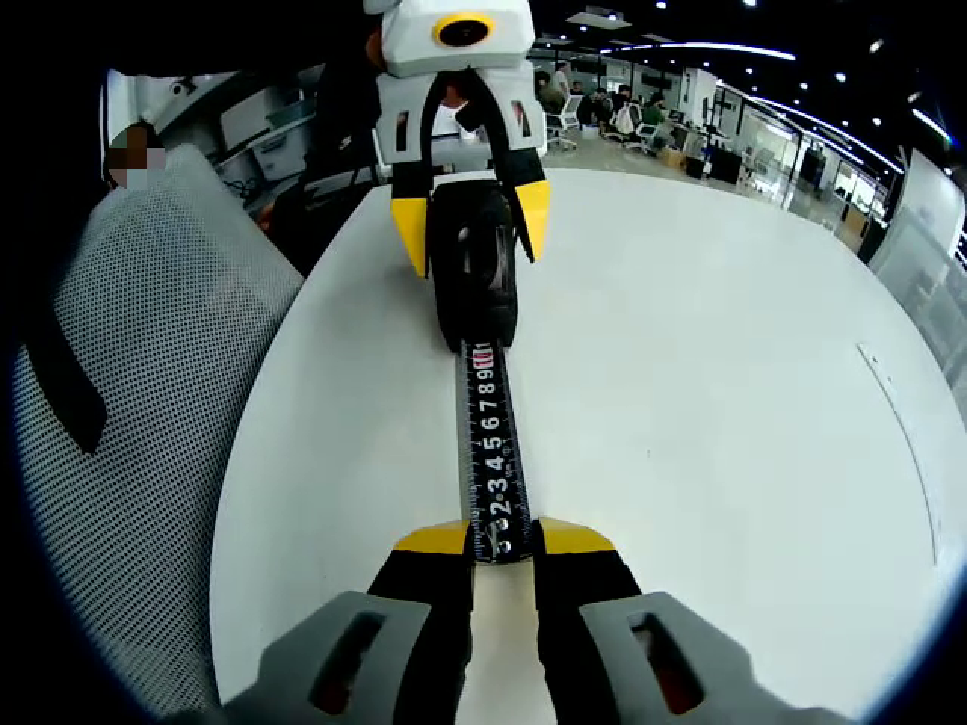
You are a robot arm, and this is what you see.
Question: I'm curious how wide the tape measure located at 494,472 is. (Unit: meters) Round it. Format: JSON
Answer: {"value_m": 0.02}

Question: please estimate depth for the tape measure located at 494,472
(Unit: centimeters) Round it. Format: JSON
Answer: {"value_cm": 13}

